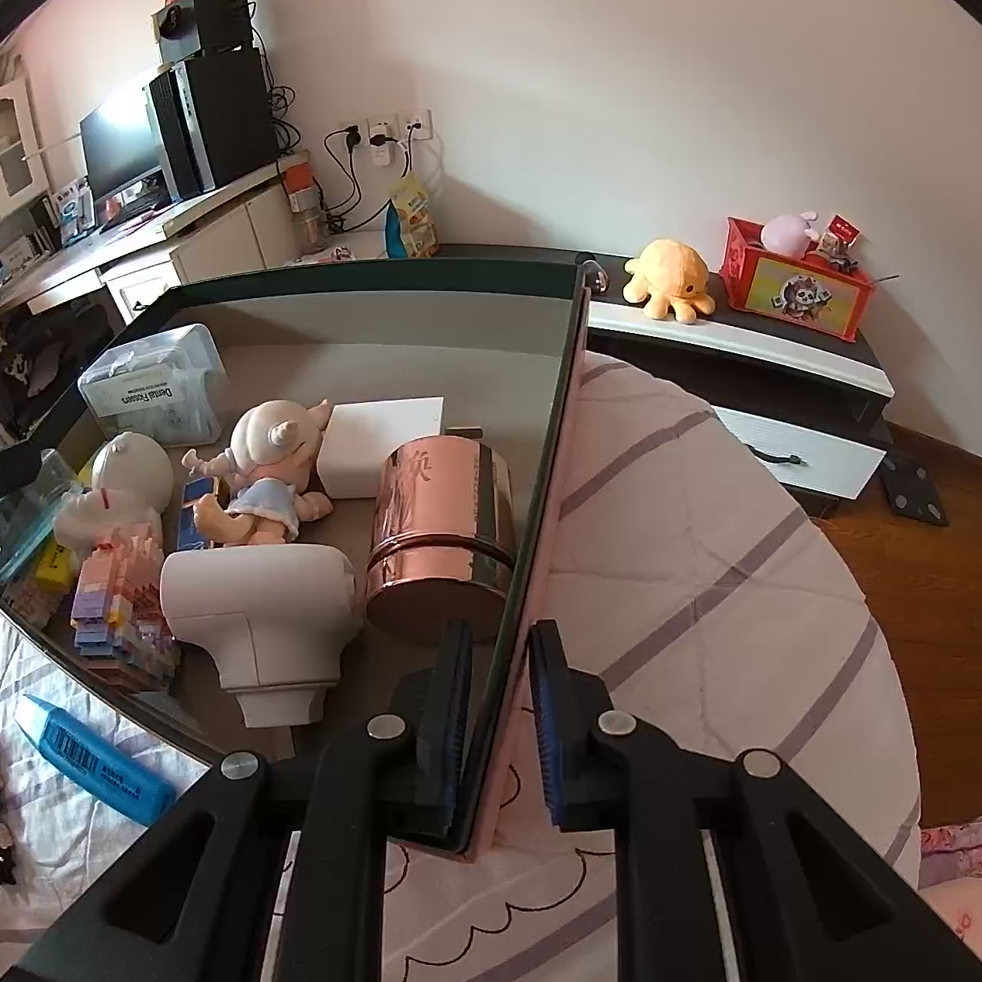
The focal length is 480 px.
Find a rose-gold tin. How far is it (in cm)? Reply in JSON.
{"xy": [442, 526], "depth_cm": 12.9}
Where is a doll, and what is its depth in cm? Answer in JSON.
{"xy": [265, 463], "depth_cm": 16.8}
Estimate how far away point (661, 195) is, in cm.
89.3
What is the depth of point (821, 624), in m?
0.146
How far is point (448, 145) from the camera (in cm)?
90.4
